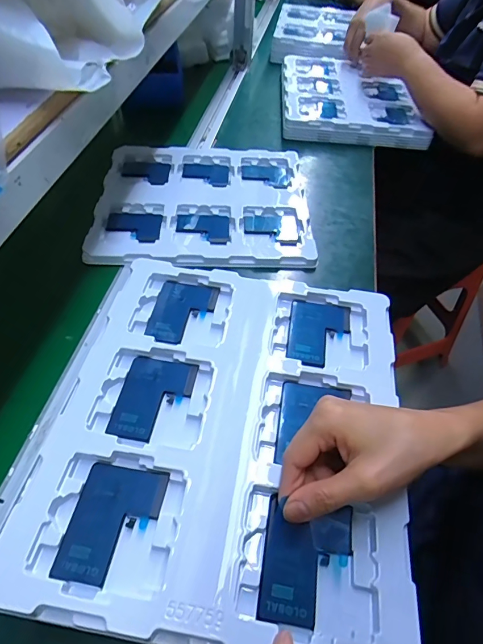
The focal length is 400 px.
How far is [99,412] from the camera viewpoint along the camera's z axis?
0.338 metres

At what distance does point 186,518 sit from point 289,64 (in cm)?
93.5

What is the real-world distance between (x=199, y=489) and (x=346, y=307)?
0.772 feet

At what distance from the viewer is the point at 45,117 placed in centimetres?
32.6

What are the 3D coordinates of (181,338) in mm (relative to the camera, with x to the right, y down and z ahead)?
(-58, 16, 391)

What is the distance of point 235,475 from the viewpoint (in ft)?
1.010

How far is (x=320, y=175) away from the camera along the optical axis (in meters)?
0.675

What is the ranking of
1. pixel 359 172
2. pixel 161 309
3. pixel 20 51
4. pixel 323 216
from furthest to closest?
1. pixel 359 172
2. pixel 323 216
3. pixel 161 309
4. pixel 20 51

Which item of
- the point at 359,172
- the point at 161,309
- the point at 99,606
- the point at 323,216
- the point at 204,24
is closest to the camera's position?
the point at 99,606

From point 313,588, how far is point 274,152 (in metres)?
0.638

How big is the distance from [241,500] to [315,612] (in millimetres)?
83

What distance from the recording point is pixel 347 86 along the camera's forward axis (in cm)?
80.2

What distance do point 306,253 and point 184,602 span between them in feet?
1.365

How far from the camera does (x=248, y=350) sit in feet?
1.233

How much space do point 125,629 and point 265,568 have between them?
9.5 cm

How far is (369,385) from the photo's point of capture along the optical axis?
0.360 m

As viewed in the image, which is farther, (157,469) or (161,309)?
(161,309)

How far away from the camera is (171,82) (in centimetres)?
78.0

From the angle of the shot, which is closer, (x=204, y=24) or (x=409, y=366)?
(x=204, y=24)

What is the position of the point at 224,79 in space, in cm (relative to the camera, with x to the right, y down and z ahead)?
(-3.8, -54.5, 90.1)

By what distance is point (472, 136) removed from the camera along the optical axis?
0.663 metres

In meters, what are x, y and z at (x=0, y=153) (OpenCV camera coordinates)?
(-0.161, -0.113, 0.268)

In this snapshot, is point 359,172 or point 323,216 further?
point 359,172
